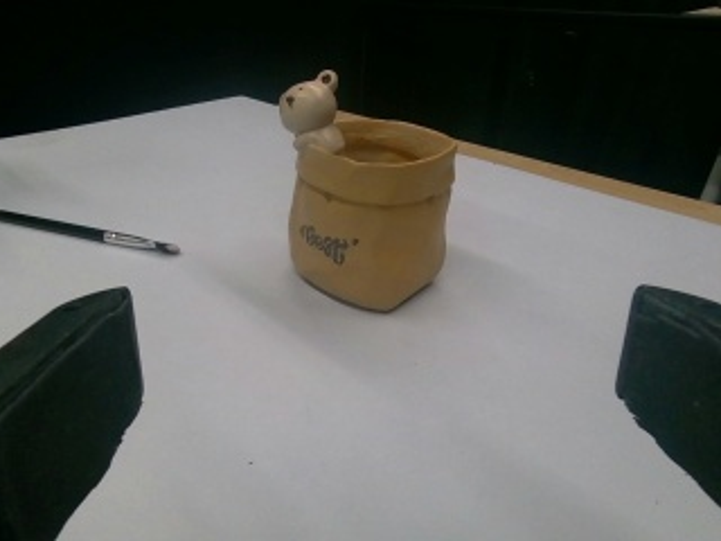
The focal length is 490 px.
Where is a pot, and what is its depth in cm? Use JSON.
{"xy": [372, 213], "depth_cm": 21.8}
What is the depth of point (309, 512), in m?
0.155
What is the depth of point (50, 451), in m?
0.067
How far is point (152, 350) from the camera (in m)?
0.222
